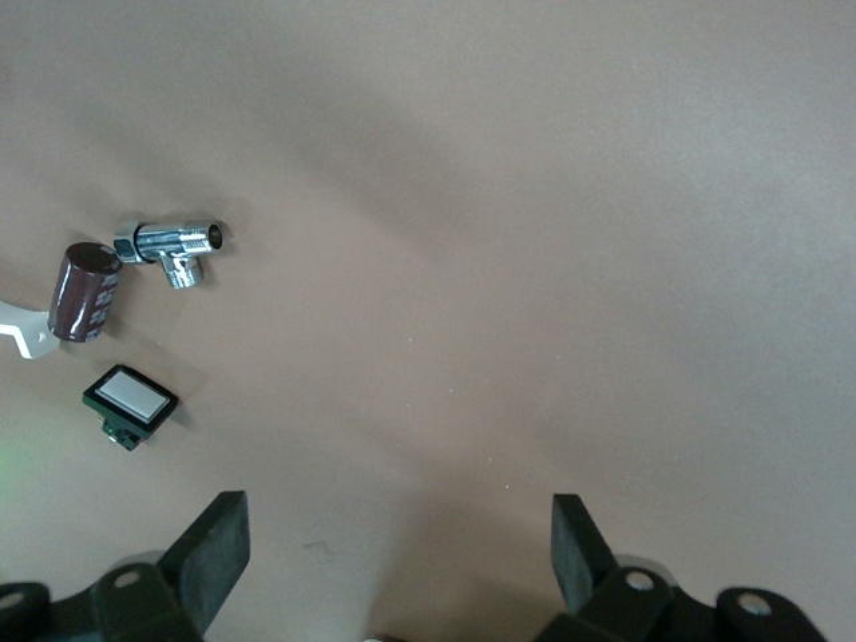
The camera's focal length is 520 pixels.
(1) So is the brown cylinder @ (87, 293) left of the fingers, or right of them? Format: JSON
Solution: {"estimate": "left"}
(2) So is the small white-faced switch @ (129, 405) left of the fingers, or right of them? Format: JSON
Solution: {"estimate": "left"}
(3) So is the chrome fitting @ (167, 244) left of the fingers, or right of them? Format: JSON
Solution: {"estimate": "left"}
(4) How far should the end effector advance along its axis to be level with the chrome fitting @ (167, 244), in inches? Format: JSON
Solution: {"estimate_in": 5.3}
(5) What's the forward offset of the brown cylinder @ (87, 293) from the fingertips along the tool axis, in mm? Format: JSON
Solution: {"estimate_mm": 152}
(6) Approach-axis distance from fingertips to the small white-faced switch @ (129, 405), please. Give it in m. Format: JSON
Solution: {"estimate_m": 0.184}
